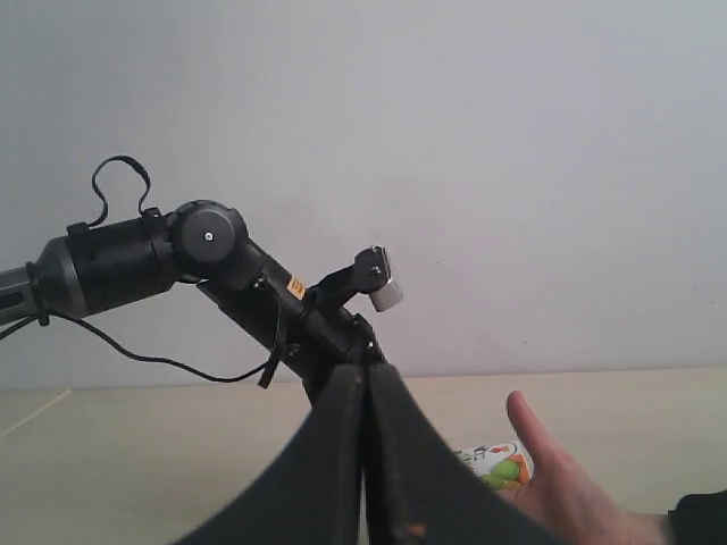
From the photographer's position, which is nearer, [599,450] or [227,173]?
[599,450]

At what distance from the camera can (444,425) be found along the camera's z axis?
0.661 metres

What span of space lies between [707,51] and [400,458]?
26.03 inches

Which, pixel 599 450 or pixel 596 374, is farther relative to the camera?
pixel 596 374

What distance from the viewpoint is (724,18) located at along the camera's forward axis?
574 millimetres

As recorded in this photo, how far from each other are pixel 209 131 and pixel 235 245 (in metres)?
0.362

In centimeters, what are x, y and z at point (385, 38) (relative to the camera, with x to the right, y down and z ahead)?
(2.7, -24.5, 64.5)

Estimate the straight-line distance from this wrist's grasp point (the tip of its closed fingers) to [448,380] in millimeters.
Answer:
663

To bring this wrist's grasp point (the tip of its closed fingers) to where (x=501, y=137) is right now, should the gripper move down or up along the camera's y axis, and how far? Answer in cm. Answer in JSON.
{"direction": "up", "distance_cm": 16.6}

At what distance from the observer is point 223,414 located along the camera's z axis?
0.759 metres

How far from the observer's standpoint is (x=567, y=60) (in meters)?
0.617

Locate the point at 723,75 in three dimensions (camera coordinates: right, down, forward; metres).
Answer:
(0.378, -0.184, 0.590)

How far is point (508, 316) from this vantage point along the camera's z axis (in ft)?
2.387

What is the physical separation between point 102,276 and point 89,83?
0.455 m

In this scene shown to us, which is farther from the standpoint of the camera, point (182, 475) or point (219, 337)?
point (219, 337)

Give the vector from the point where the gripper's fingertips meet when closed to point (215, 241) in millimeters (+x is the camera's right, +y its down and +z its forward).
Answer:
(-106, -41, 282)

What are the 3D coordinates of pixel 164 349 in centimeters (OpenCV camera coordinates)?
(-29.4, 14.6, 83.9)

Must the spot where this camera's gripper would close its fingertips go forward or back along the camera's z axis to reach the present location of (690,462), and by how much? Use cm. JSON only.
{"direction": "forward", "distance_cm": 40.5}

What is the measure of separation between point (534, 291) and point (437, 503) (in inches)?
26.50

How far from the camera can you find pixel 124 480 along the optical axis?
64.2 cm

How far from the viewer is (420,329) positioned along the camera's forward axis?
0.763 metres

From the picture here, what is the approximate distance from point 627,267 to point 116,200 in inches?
26.41

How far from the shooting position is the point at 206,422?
0.746 metres

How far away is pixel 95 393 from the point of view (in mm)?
887

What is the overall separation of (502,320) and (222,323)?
0.392 m
